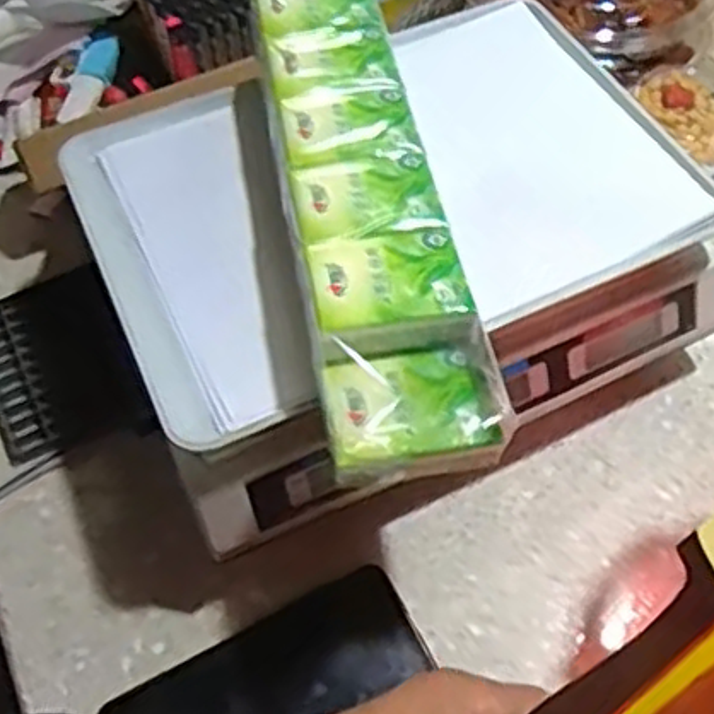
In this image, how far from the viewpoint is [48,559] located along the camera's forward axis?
1.870ft

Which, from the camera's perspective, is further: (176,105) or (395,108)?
(176,105)

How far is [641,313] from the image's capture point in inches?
21.66

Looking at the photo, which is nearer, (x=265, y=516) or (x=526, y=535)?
(x=265, y=516)

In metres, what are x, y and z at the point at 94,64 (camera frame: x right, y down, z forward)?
(-0.211, -0.236, 0.750)

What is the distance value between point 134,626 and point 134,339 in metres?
0.16

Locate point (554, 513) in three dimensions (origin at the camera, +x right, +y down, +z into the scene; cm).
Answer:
(11.6, 8.9, 57.9)

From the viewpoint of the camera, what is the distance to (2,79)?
2.439 feet

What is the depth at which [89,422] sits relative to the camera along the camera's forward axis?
604 mm

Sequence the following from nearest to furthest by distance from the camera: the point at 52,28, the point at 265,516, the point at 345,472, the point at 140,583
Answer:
the point at 345,472, the point at 265,516, the point at 140,583, the point at 52,28

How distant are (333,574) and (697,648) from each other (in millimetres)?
269

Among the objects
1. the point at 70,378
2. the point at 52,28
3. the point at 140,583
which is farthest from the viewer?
the point at 52,28

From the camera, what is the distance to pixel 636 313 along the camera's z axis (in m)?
0.55

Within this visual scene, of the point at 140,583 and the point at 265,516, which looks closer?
the point at 265,516

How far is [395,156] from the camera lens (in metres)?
0.49

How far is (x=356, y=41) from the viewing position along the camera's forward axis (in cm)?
54.4

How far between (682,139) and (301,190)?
28.9 centimetres

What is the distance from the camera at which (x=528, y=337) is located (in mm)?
527

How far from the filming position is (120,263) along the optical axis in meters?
0.53

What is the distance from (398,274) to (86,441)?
254mm

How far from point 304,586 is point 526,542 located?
0.424 ft

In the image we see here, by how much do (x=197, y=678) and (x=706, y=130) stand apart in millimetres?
457

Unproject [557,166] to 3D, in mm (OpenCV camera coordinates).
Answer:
(130, -124, 613)
